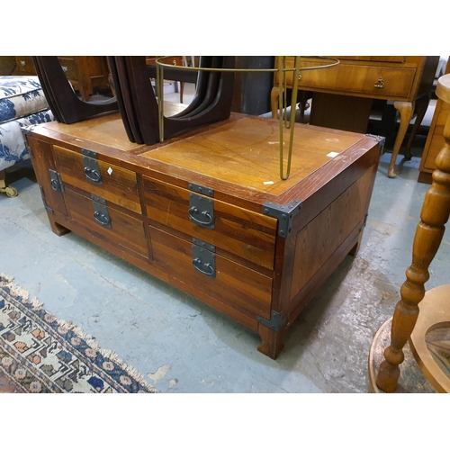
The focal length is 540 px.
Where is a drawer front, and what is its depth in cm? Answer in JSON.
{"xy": [355, 79], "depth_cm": 231.0}
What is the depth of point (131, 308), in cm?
165.2
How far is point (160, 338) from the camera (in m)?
1.54
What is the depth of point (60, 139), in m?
1.71
